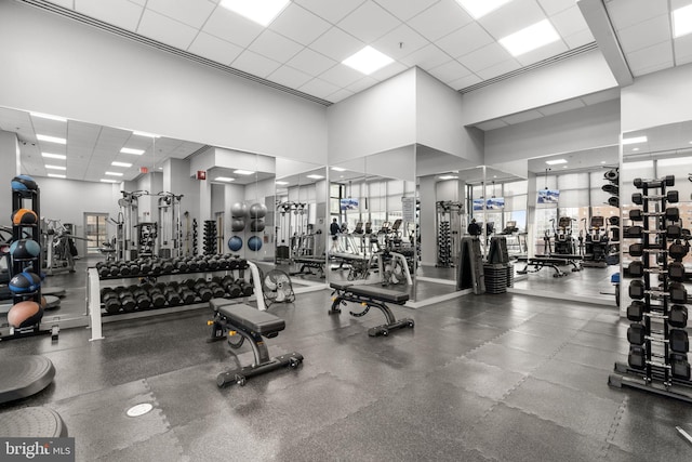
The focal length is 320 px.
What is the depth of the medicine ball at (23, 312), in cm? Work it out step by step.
Endpoints: (7, 315), (42, 315)
Physical size ≈ 35.6 cm
Apparent size = 42 − 7 = 35 px
Depth = focal length × physical size ÷ apparent size = 320 × 35.6 ÷ 35 = 325.5 cm
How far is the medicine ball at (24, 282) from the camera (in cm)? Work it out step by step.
Endpoints: (8, 283), (40, 283)
Physical size ≈ 32.0 cm
Apparent size = 40 − 8 = 32 px
Depth = focal length × physical size ÷ apparent size = 320 × 32.0 ÷ 32 = 320.0 cm
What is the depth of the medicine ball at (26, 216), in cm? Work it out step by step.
Endpoints: (12, 217), (38, 217)
Physical size ≈ 26.2 cm
Apparent size = 38 − 12 = 26 px
Depth = focal length × physical size ÷ apparent size = 320 × 26.2 ÷ 26 = 322.5 cm
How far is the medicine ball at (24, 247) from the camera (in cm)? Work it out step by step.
Endpoints: (9, 249), (40, 249)
Physical size ≈ 32.2 cm
Apparent size = 40 − 9 = 31 px
Depth = focal length × physical size ÷ apparent size = 320 × 32.2 ÷ 31 = 332.4 cm
